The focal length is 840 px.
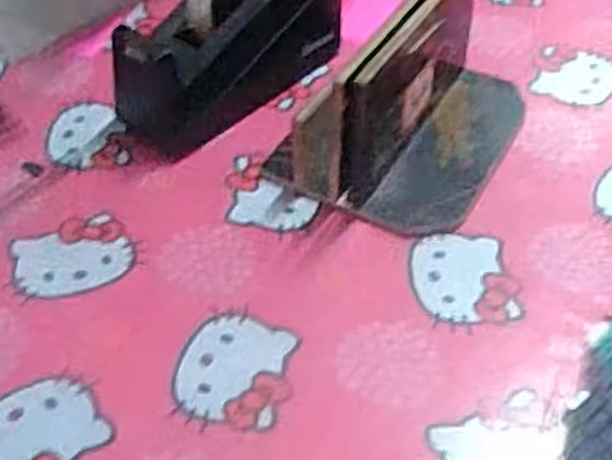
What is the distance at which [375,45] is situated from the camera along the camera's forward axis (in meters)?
0.572

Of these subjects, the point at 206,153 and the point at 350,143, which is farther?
the point at 206,153

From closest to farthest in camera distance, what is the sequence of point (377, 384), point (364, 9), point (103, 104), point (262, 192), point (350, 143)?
point (377, 384), point (350, 143), point (262, 192), point (103, 104), point (364, 9)

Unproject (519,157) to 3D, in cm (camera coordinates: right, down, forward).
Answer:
(17.0, -5.7, 66.1)

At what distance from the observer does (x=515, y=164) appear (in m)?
0.656

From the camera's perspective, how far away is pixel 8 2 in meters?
0.841

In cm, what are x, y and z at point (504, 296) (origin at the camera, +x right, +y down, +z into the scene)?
(13.5, 4.5, 56.9)

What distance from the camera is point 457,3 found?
0.683 meters

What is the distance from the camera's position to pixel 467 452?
492mm

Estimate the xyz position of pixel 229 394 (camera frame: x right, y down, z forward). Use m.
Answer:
(-0.048, 0.102, 0.522)

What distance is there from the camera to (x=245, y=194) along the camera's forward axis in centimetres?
64.3

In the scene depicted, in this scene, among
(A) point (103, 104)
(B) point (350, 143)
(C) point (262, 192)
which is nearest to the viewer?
(B) point (350, 143)

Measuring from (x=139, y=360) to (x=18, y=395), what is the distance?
0.248ft

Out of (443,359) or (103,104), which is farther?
(103,104)

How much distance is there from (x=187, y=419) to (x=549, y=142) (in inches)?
14.32

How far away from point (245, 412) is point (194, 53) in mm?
286

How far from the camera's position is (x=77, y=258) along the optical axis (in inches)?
23.63

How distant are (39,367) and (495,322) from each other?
298 mm

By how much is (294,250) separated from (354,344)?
3.61 inches

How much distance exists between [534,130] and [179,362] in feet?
1.139

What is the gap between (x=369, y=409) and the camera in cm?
51.4

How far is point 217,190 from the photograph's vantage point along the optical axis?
0.647 m
